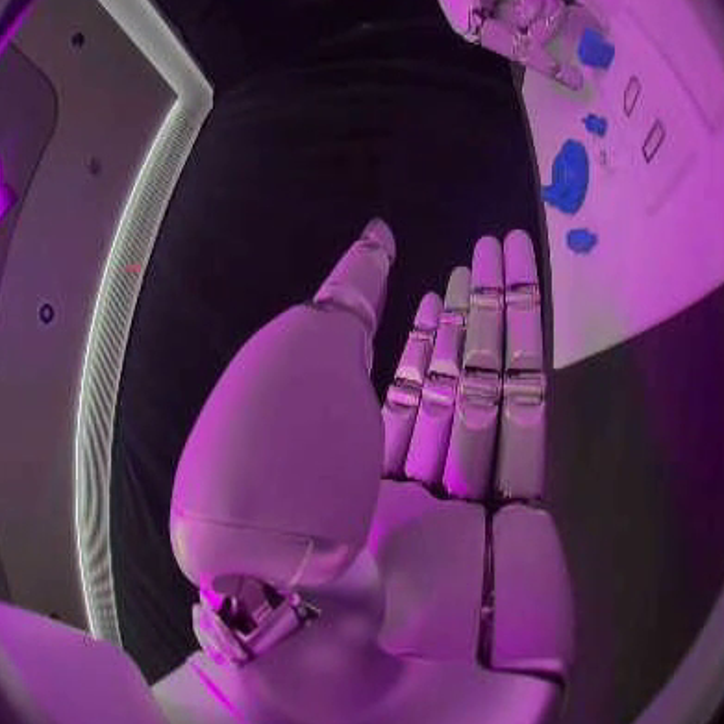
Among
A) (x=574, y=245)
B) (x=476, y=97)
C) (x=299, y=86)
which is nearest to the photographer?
(x=574, y=245)

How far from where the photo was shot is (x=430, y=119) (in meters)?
0.649

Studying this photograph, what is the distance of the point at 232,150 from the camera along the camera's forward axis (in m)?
0.934

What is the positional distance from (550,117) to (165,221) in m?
1.593

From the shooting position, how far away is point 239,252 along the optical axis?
799 millimetres

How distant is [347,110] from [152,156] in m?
1.237

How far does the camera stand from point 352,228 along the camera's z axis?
0.673 metres

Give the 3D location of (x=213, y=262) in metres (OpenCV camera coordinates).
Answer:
(-0.569, -0.300, 0.837)

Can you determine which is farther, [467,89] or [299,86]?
[299,86]

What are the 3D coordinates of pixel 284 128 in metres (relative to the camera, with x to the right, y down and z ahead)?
(-0.323, -0.777, 0.843)

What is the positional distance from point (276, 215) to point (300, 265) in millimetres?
211

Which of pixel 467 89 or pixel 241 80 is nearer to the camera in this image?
pixel 467 89

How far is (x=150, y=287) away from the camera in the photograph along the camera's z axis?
3.177ft

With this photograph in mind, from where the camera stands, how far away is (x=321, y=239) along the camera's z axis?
70.1 cm

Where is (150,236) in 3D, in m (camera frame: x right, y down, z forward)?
(-1.151, -0.526, 1.010)

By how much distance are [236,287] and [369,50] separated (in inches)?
40.90

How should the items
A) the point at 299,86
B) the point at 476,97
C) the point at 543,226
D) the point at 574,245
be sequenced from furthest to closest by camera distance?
the point at 299,86 > the point at 476,97 > the point at 543,226 > the point at 574,245

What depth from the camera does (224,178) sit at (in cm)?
90.9

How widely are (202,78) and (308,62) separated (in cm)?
82.3

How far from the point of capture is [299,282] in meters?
0.703

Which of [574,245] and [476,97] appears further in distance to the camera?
[476,97]

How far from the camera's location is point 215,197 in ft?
2.977

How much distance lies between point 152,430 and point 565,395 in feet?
4.039
